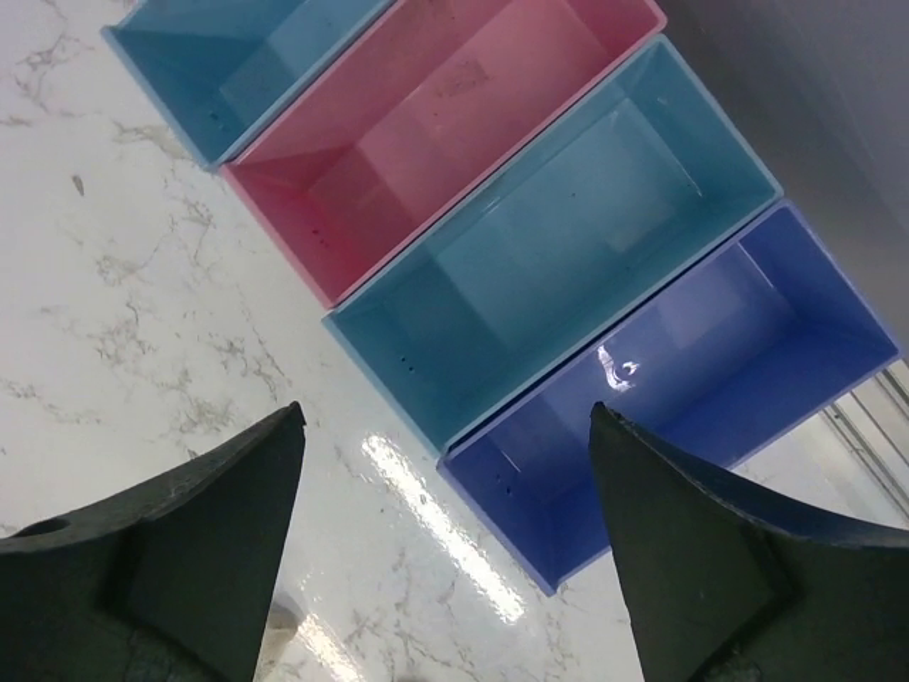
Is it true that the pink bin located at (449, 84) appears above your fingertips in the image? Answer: Yes.
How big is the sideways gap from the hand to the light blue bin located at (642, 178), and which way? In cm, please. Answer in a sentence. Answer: The off-center distance of the light blue bin located at (642, 178) from the gripper centerline is 9.6 centimetres to the right.
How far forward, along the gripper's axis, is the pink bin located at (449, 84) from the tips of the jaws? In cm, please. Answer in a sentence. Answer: The approach depth from the fingertips to the pink bin located at (449, 84) is about 19.7 centimetres.
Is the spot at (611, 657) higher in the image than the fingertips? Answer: No.
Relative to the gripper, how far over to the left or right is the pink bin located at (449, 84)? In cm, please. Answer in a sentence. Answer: Laterally, the pink bin located at (449, 84) lies away from the gripper tips by 0.2 centimetres to the right.
